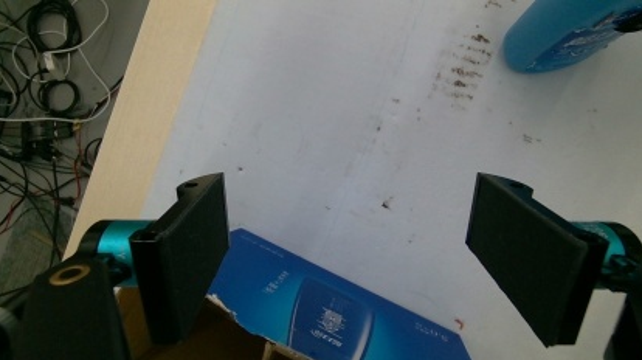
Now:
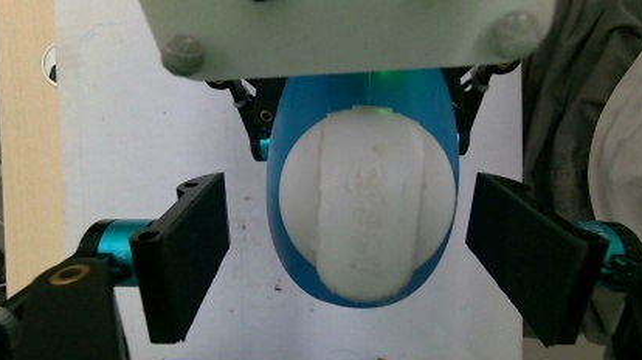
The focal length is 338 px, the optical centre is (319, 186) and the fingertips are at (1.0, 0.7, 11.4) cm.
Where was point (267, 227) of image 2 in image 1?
[402, 139]
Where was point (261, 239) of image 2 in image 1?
[391, 148]
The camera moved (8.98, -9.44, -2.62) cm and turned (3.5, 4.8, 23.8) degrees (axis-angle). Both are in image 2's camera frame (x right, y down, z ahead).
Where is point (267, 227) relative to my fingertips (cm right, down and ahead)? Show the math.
In image 1: (402, 139)
Lens distortion: small
With the camera's turn undone = (402, 139) rotated by (-3.5, -4.8, -23.8) degrees = (352, 137)
Disparity in y = 137 - 227 = -90 px
Pixels from centre = 137 - 186 = -49 px
Depth = (focal length × move down - pixels from centre × move ahead) / disparity = (338 × (-9.44) - (-49) × (-2.62)) / (-90) = (-3190.72 - 128.38) / (-90) = -3319.1 / (-90) = 36.9 cm
Right of the camera = (x - centre x) × depth / focal length = (267 - 319) × 36.9 / 338 = -5.7 cm
Down from the camera = (y - centre y) × depth / focal length = (227 - 186) × 36.9 / 338 = 4.5 cm
Offset = (right, down, depth) - fingertips = (-5.7, 4.5, 36.9) - (1.0, 0.7, 11.4) = (-6.7, 3.8, 25.5) cm
Between the fingers? no
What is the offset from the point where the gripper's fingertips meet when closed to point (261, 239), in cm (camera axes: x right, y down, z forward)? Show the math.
In image 1: (391, 148)
Lens distortion: small
With the camera's turn undone = (391, 148) rotated by (-3.5, -4.8, -23.8) degrees = (345, 149)
Disparity in y = 149 - 239 = -90 px
Pixels from centre = 149 - 186 = -37 px
Depth = (focal length × move down - pixels from centre × move ahead) / disparity = (338 × (-9.44) - (-37) × (-2.62)) / (-90) = (-3190.72 - 96.94) / (-90) = -3287.66 / (-90) = 36.5 cm
Right of the camera = (x - centre x) × depth / focal length = (261 - 319) × 36.5 / 338 = -6.3 cm
Down from the camera = (y - centre y) × depth / focal length = (239 - 186) × 36.5 / 338 = 5.7 cm
Offset = (right, down, depth) - fingertips = (-6.3, 5.7, 36.5) - (1.0, 0.7, 11.4) = (-7.3, 5.0, 25.1) cm
Between the fingers? no
